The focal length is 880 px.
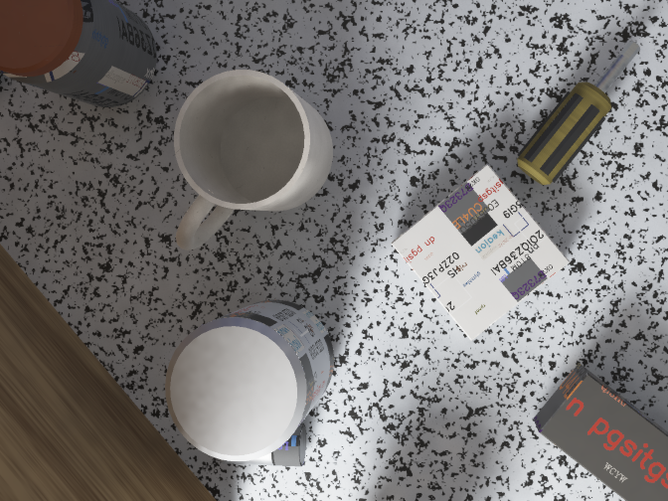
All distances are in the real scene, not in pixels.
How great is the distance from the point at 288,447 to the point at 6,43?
0.902 ft

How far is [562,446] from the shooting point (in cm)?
49.7

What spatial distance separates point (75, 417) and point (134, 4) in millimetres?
258

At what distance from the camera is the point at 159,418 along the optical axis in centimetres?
56.7

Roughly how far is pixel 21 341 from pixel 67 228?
0.302 feet

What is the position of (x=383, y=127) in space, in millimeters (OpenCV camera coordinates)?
(30, -75, 541)

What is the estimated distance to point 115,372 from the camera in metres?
0.570

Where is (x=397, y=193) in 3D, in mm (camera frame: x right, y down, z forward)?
(39, -35, 542)

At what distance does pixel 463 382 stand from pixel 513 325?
4.6 cm

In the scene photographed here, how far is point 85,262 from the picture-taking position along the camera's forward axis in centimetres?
57.1

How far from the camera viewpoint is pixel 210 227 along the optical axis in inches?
20.77

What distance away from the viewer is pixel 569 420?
496 mm

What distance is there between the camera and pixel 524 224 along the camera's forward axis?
0.507 meters

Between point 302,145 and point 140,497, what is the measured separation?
227 millimetres

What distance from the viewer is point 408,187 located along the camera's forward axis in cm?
54.1

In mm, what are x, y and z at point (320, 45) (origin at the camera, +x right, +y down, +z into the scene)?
(-8, -127, 545)

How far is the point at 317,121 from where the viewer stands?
0.501 m
